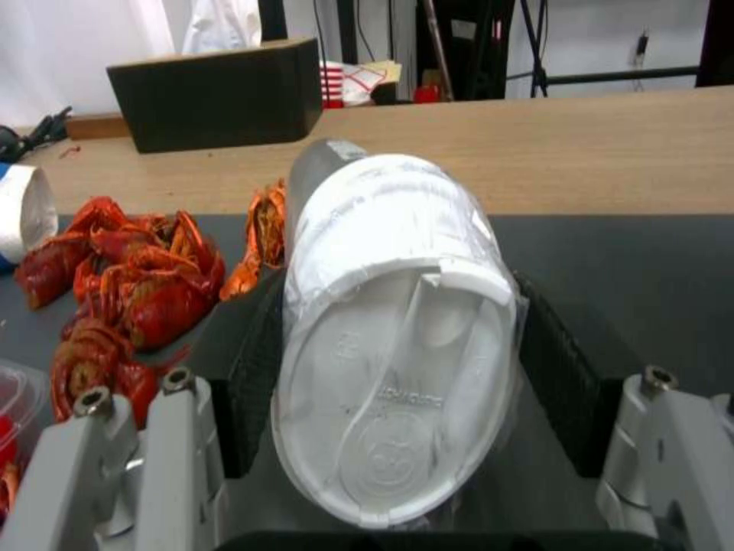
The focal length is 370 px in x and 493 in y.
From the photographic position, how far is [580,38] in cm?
225.0

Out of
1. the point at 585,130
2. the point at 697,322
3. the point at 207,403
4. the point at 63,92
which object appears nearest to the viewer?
the point at 207,403

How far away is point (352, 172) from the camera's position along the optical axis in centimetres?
11.7

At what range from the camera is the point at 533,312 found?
0.109 metres

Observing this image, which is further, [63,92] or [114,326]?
[63,92]

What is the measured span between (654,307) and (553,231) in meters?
0.073

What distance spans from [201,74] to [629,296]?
0.435 m

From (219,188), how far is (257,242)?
14.7 cm

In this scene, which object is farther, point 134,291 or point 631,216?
point 631,216

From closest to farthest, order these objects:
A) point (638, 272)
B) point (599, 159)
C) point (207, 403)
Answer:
point (207, 403) < point (638, 272) < point (599, 159)

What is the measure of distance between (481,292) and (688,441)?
46mm

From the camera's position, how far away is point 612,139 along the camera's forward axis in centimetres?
35.2

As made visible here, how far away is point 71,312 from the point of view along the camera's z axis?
0.805 ft

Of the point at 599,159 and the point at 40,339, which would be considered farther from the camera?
the point at 599,159

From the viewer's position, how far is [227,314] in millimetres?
101

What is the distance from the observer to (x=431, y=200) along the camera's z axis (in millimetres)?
107

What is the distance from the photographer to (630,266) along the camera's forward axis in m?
0.219

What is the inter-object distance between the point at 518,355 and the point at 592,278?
0.441ft

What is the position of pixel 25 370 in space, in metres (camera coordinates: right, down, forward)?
(-0.176, 0.035, 0.190)

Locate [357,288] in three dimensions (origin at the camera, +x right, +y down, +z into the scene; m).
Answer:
(-0.002, 0.002, 0.094)

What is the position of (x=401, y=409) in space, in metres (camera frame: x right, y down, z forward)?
(0.010, 0.028, 0.106)

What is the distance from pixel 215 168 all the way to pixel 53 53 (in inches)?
12.79

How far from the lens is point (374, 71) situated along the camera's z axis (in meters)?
1.031
